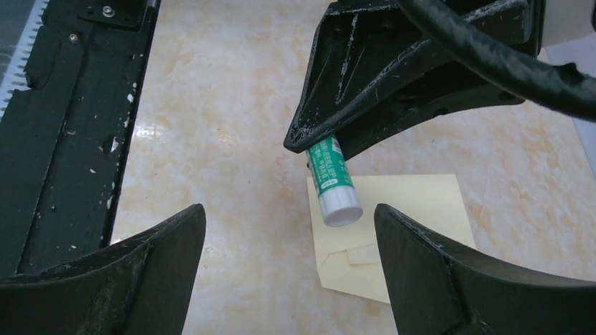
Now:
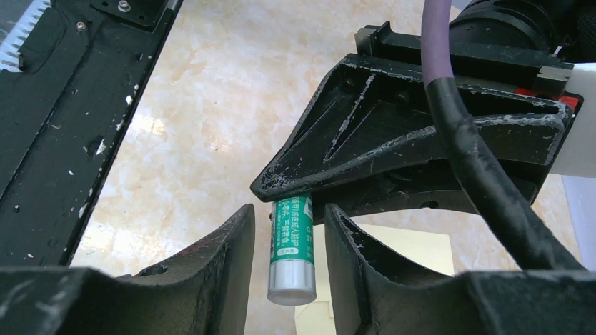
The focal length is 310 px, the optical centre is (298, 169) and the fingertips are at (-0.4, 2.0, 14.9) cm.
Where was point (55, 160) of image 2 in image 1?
[76, 162]
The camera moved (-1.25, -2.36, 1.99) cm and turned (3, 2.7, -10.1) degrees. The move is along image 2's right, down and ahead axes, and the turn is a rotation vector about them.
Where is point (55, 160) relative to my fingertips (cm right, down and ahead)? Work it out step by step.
Match in image 1: (76, 162)
Lens distortion: small
Without the rotation = (76, 162) rotated by (-3, -2.7, 10.1) degrees = (57, 137)
Shift in y = 137 - 160 = -23 px
Pixels from centre = 137 - 169 = -32 px
Depth = (focal length * move down - pixels from centre * move ahead) / shift = (310 * (-2.36) - (-32) * 1.99) / (-23) = (-731.6 - (-63.68)) / (-23) = -667.92 / (-23) = 29.0 cm
Right of the camera ~ -23.1 cm
Down from the camera ~ -0.8 cm
From the fingertips = (right, down, depth) - fingertips = (-23.1, -0.8, 29.0) - (-0.4, 2.0, 14.9) = (-22.7, -2.8, 14.1) cm
Between the fingers? no
